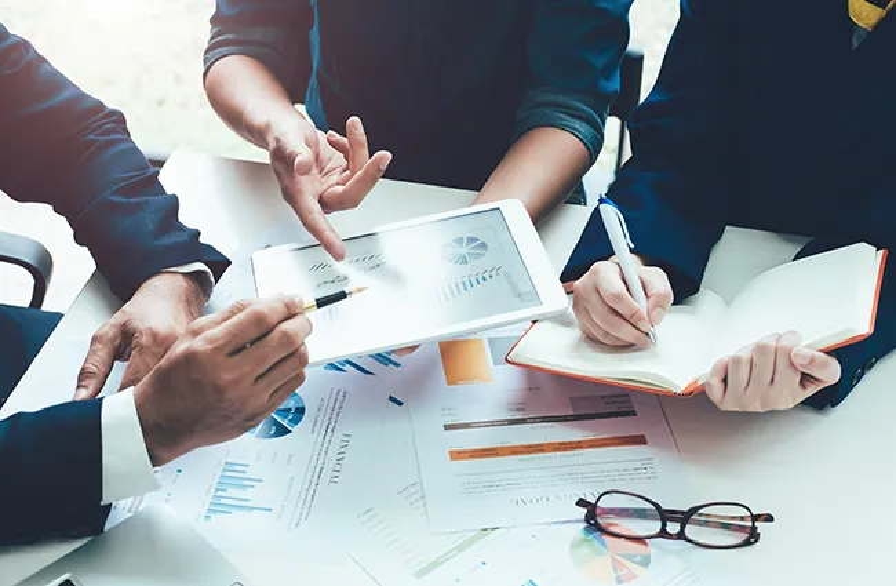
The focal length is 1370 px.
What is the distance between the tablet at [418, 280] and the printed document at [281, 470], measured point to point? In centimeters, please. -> 17.6 centimeters.
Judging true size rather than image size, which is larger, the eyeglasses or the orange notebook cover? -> The orange notebook cover.
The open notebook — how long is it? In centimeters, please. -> 27.2 centimeters.
